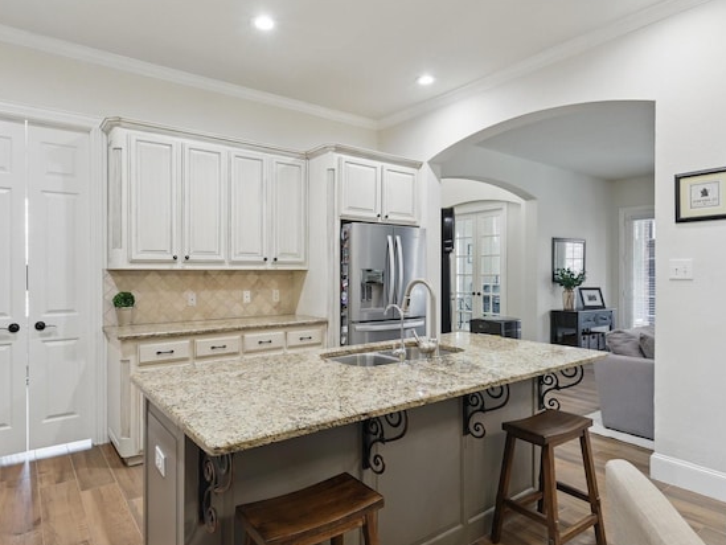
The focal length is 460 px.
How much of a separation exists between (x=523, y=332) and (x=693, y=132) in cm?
439

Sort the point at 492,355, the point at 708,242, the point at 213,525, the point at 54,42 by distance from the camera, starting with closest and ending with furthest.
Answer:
the point at 213,525
the point at 492,355
the point at 708,242
the point at 54,42

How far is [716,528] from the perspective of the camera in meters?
2.39

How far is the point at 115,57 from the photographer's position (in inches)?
138

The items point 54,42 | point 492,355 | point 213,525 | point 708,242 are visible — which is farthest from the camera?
point 54,42

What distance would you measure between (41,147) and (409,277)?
309cm

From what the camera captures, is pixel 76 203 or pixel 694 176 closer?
pixel 694 176

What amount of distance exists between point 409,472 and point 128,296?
8.28ft

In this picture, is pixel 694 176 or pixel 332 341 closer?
pixel 694 176

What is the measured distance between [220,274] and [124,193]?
1071 mm

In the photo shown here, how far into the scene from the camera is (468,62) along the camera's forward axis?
369 cm

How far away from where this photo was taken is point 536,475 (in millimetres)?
2640

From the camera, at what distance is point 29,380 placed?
3232 millimetres

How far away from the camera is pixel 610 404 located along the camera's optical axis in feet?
12.7

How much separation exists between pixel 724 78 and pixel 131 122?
12.3 ft

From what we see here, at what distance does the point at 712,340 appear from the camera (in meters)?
2.73

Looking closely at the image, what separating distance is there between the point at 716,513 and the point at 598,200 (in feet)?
20.1

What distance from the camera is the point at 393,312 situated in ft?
14.0

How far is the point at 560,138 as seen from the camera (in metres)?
5.47

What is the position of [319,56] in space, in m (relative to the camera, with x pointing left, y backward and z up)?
(0.34, -3.55, 1.65)

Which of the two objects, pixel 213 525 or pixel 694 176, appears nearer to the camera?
pixel 213 525

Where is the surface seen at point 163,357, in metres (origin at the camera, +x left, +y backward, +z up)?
(1.40, -3.22, -0.60)

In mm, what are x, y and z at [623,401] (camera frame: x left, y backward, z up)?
(-2094, -3782, -1039)
